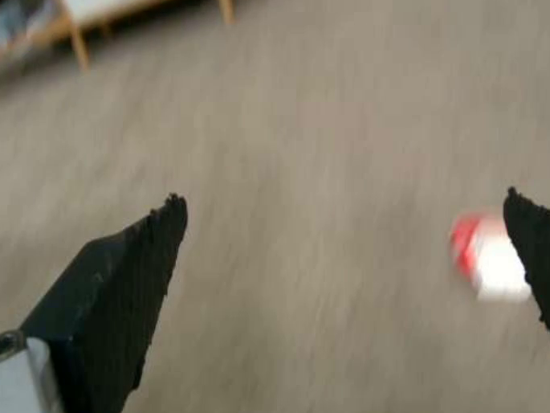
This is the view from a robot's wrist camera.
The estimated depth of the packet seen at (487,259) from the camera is 51.5 centimeters.
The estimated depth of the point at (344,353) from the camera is 56.7 centimeters.
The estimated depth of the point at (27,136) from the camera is 156.0 centimeters.
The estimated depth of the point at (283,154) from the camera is 89.4 centimeters.
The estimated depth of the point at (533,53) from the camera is 76.3 centimeters.
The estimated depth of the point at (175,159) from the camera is 106.2 centimeters.
